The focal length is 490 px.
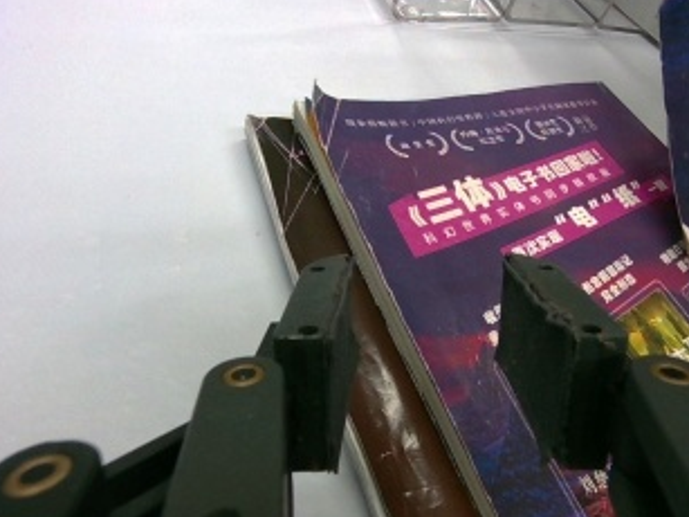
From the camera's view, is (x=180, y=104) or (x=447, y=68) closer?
(x=180, y=104)

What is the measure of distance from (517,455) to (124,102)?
0.659 ft

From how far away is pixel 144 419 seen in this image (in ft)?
0.461

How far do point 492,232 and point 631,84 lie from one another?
21.1 centimetres

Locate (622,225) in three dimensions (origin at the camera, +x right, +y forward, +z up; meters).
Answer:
(0.120, 0.199, 0.014)

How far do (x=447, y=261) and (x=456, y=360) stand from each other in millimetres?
37

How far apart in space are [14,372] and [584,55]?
350mm

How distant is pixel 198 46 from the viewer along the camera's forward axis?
24.3 centimetres

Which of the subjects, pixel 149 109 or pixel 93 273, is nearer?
pixel 93 273

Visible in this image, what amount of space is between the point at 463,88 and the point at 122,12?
0.581ft

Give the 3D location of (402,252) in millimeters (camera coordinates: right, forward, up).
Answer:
(20, 166, 2)

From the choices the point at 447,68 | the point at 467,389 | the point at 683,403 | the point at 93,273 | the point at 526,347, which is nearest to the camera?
the point at 683,403

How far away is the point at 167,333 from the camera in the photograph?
0.156 metres

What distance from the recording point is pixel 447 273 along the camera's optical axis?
0.543 ft

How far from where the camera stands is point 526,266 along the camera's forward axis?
0.093m

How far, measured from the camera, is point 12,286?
157mm

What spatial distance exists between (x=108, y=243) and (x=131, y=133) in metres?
0.055

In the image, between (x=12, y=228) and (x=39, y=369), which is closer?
(x=39, y=369)

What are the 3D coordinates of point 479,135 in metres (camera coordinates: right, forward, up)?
(0.060, 0.210, 0.054)

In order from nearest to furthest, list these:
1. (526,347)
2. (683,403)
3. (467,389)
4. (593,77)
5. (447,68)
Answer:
(683,403) < (526,347) < (467,389) < (447,68) < (593,77)

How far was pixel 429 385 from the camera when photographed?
0.144 m

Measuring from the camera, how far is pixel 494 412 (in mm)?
140

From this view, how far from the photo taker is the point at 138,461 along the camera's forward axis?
0.067 metres
